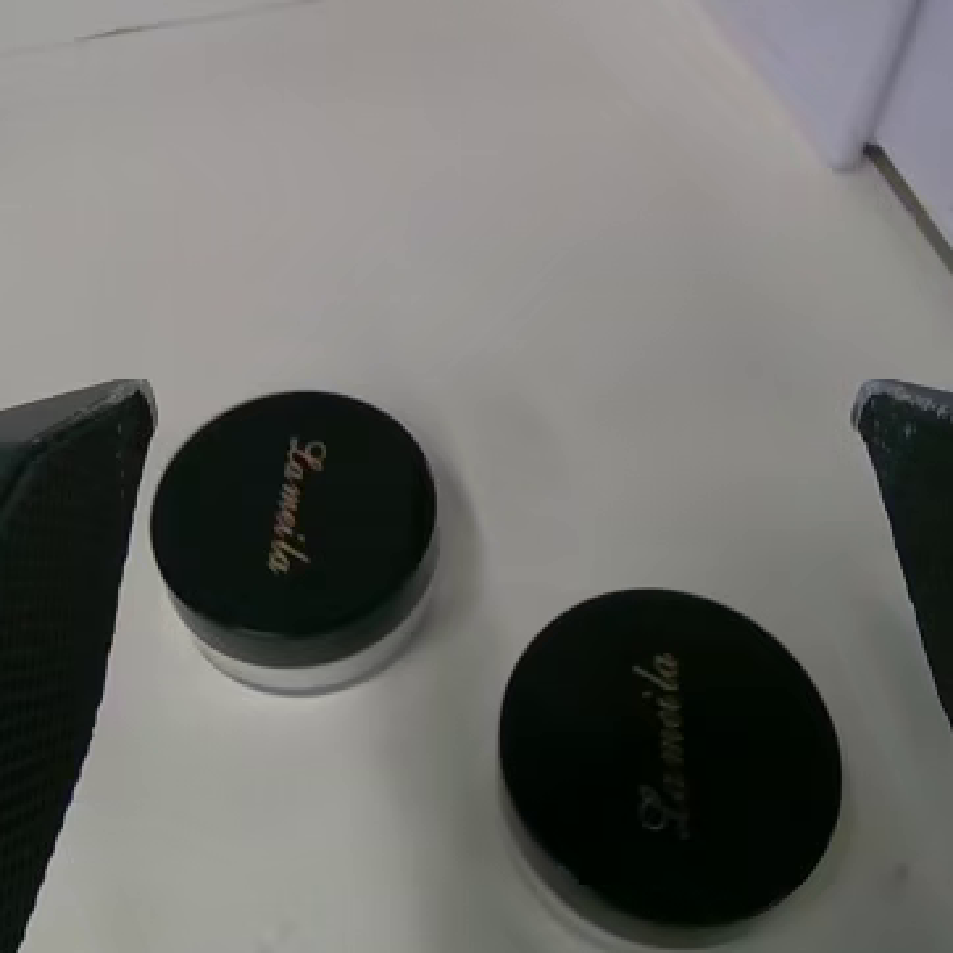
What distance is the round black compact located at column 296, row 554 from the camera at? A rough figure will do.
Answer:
Roughly 19 centimeters
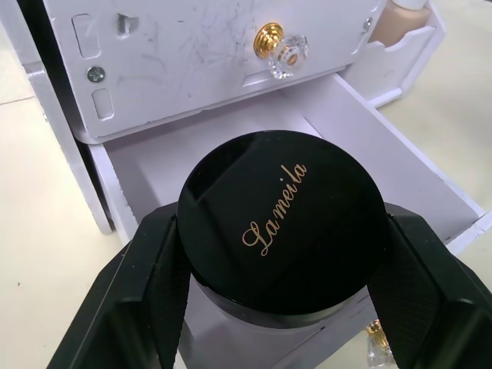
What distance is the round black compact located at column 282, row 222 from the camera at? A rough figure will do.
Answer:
Roughly 7 centimeters
